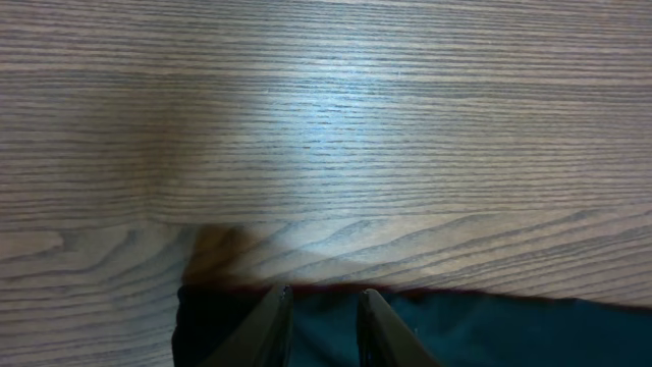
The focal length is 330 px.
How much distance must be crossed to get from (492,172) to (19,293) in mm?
310

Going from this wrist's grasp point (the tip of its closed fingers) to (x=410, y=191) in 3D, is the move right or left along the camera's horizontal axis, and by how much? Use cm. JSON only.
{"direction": "right", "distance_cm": 5.7}

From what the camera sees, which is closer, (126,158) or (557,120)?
(126,158)

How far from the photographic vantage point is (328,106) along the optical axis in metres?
0.204

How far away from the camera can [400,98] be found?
8.32 inches

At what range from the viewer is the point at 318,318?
22.9 cm

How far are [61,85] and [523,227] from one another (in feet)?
1.027

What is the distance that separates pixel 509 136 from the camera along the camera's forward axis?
0.231 m

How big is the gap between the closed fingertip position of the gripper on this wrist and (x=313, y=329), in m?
0.149

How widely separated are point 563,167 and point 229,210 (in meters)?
0.242

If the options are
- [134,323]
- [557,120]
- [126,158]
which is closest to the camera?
[126,158]

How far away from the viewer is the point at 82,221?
0.191 m

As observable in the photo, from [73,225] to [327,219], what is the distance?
15.1 cm

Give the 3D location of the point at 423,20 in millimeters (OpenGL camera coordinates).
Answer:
(59, 101, -204)

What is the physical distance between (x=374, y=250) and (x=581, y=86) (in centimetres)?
18.8

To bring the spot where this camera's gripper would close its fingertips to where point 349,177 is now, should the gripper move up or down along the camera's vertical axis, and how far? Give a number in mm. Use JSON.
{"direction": "up", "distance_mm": 38}

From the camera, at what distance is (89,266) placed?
19.7 cm

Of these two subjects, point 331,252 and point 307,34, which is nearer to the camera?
point 307,34

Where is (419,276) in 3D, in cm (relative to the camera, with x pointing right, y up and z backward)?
(6.7, -6.8, -24.2)

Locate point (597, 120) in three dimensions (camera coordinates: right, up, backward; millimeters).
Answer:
(200, 47, -242)

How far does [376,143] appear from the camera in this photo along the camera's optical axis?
0.704 ft

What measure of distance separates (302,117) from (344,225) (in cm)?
7.6

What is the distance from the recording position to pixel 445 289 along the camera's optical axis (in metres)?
0.248

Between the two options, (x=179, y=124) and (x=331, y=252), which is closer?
(x=179, y=124)

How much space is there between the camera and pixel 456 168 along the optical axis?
229mm

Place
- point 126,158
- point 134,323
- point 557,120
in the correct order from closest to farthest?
point 126,158 → point 134,323 → point 557,120

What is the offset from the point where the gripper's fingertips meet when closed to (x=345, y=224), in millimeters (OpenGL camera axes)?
(13, 7, -127)
